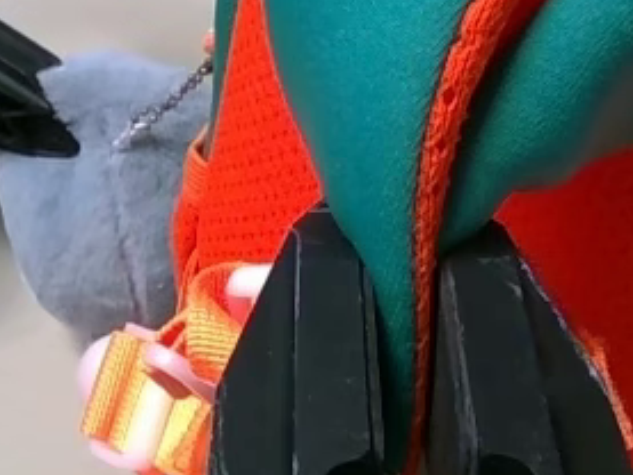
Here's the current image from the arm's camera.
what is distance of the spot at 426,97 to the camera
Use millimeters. 100 mm.
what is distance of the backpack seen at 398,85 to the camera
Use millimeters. 103 mm.
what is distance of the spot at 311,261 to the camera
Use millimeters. 110 mm.
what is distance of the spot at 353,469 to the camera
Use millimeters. 84 mm.
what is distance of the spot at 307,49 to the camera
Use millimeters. 113 mm.
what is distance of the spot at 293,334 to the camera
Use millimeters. 100 mm.
